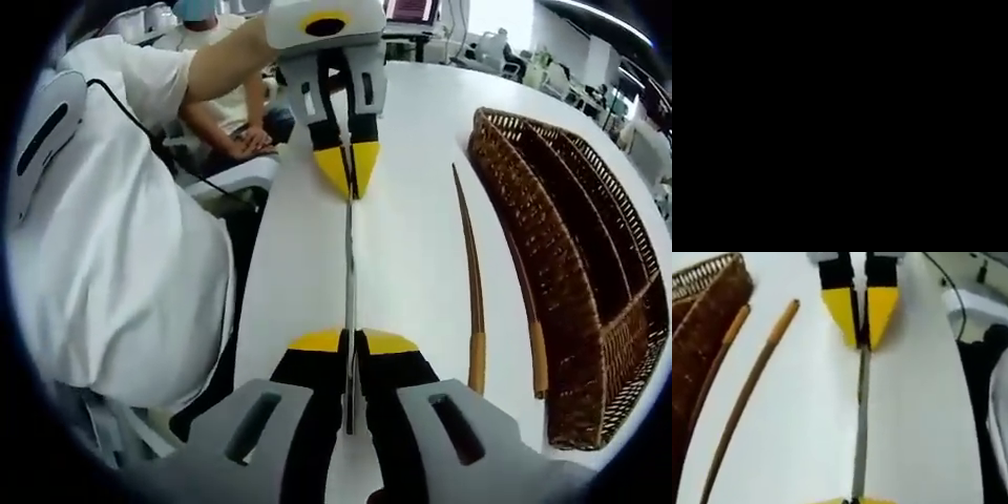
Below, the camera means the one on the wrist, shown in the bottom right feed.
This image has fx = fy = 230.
Tell me the distance from the viewpoint to the counter @ [793, 449]. A rough figure will do. Spell it out.
fourteen centimetres
Which is the more distant of the surface at [695, 403] and the surface at [778, 297]?
the surface at [778, 297]
Which is at a greater distance from the camera, the surface at [833, 291] or the surface at [758, 260]?
the surface at [758, 260]
What's the range from the camera to the thin utensil @ [861, 415]? A rough figure will do. Spell it out.
fifteen centimetres
What is the direct line distance between the surface at [778, 297] and the counter @ [793, 449]? A rough figure will do. Spell it out.
seventeen centimetres
Work out how far the surface at [758, 260] is from the thin utensil @ [861, 415]. A rough figure will do. Spell it out.
thirty-one centimetres
